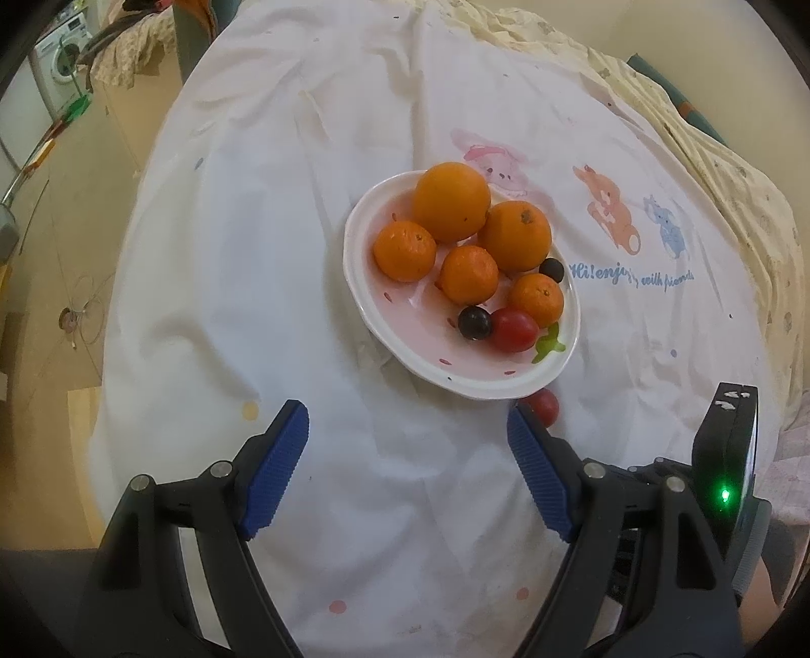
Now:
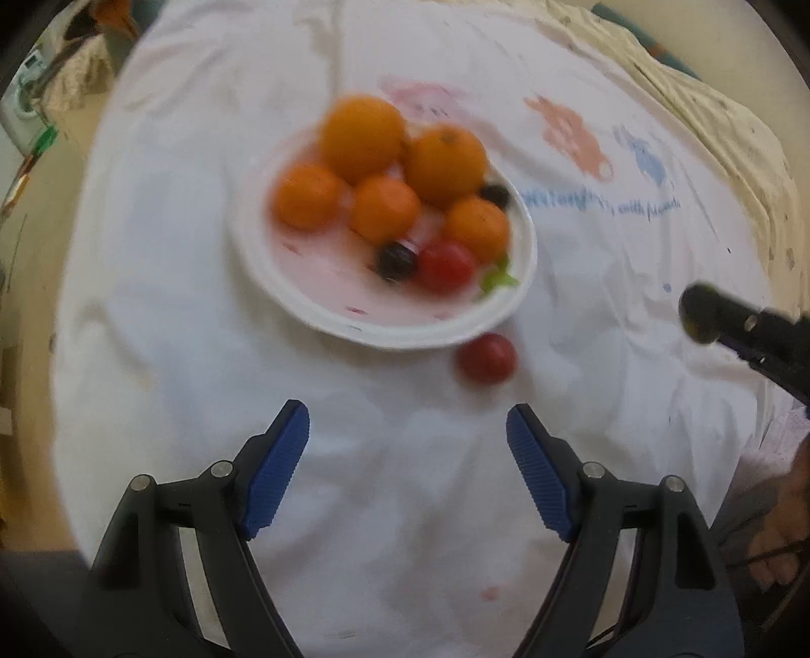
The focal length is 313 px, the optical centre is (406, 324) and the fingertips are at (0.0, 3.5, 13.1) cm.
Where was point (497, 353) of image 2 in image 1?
[545, 406]
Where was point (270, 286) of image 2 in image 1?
[376, 330]
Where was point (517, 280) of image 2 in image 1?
[564, 346]
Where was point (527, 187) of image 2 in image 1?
[574, 260]
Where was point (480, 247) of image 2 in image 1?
[541, 317]
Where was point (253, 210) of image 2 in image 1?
[357, 253]
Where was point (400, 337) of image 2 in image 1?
[478, 388]
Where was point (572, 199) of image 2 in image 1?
[608, 273]
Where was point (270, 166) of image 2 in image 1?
[369, 212]
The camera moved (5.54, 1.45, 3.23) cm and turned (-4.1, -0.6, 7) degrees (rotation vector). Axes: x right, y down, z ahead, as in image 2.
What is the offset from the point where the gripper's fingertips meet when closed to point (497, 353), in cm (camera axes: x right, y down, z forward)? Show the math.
Match in image 1: (545, 406)
Lens distortion: too large to triangulate
Depth by eye ≈ 17.0 cm
Right of the camera ≈ 5.1 cm
Down from the camera ≈ 1.6 cm
Offset = (right, down, depth) − fingertips = (5.1, 1.6, 17.0) − (0.0, 3.5, 13.1) = (5.1, -1.9, 3.9) cm
Between the fingers? no
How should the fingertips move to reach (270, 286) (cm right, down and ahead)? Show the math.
Match in image 1: (376, 330)
Lens distortion: too large to triangulate
Depth by eye ≈ 14.4 cm
Right of the camera ≈ -6.8 cm
Down from the camera ≈ -1.9 cm
Offset = (right, down, depth) − fingertips = (-6.8, -1.9, 14.4) − (0.0, 3.5, 13.1) = (-6.8, -5.4, 1.3) cm
Between the fingers? no
